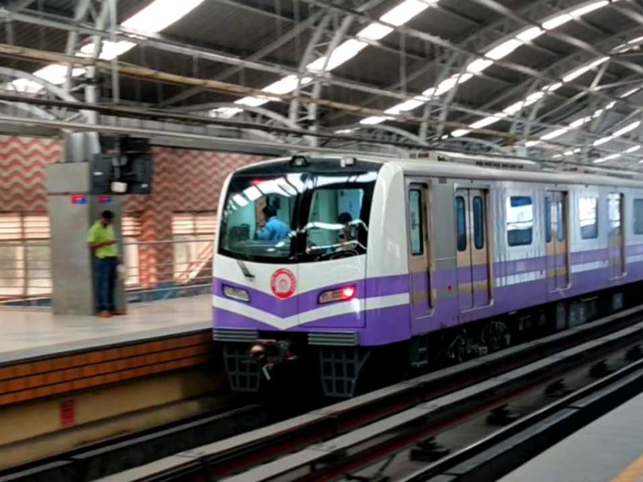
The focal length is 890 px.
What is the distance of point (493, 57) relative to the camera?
28785 mm

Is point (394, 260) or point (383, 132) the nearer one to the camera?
point (394, 260)

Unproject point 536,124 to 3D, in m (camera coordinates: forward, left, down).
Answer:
(33.27, -8.12, -4.42)

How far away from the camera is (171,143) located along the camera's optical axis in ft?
50.9

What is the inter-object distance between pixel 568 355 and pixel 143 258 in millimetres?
13900

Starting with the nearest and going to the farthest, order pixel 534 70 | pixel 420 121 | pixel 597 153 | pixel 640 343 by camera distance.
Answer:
pixel 640 343 → pixel 420 121 → pixel 534 70 → pixel 597 153

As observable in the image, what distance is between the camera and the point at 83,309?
13.1 metres

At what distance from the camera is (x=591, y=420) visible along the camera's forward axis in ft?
30.4

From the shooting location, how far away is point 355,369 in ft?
30.9

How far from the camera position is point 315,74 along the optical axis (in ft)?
73.7

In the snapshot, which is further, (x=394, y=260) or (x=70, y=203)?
(x=70, y=203)

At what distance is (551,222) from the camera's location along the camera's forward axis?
13509 mm

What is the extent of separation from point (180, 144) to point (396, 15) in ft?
33.3

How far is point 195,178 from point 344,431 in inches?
794

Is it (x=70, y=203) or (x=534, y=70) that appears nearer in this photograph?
(x=70, y=203)

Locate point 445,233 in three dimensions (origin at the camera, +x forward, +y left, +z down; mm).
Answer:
(10478, -1466, -83)

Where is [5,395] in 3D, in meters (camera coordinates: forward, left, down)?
(8.47, 2.96, 1.46)

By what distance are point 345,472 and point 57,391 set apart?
338 centimetres

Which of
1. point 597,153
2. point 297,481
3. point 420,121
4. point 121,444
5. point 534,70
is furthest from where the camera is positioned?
point 597,153

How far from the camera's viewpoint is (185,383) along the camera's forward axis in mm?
10752

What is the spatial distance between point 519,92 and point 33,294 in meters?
22.8

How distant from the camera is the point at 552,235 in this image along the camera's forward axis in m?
13.5

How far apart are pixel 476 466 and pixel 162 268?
53.2 ft
